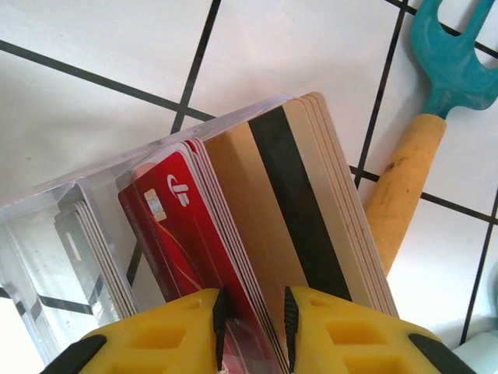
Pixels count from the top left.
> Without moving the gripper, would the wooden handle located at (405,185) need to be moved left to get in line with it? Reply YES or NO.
YES.
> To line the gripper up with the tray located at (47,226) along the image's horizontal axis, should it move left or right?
Left.
